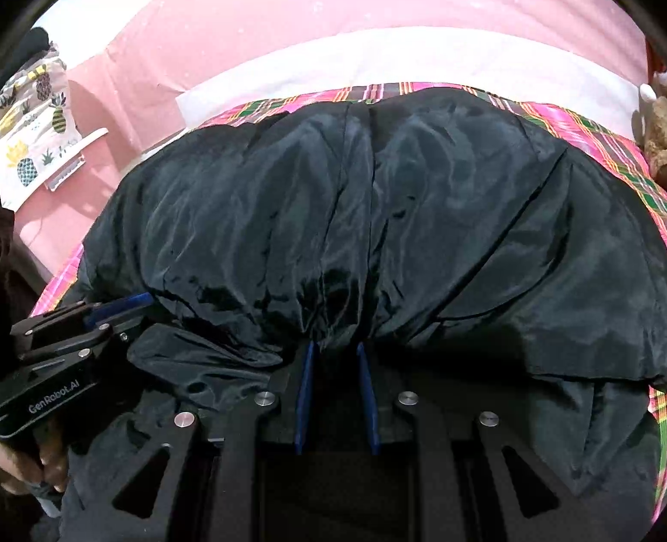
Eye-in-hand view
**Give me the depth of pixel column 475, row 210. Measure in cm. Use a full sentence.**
Pixel column 475, row 210 lies at roughly 9.4 centimeters from the camera.

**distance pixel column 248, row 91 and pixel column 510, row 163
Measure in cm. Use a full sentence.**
Measured in 3D, the distance from pixel column 248, row 91 to pixel column 510, row 163 is 76.6 centimeters.

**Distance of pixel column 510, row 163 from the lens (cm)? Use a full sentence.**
In camera coordinates, pixel column 510, row 163 has a depth of 8.9 centimeters.

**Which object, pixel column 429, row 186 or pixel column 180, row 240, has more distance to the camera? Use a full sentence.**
As for pixel column 429, row 186 and pixel column 180, row 240, the farther away is pixel column 180, row 240.

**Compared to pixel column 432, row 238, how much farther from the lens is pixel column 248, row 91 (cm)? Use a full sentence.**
Relative to pixel column 432, row 238, pixel column 248, row 91 is further back by 50.5 centimeters.

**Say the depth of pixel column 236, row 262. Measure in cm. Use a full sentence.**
From the viewpoint of this photo, pixel column 236, row 262 is 11.1 centimeters away.

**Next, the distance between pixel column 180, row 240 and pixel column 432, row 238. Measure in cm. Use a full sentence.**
Pixel column 432, row 238 lies at a distance from pixel column 180, row 240 of about 12.3 centimeters.

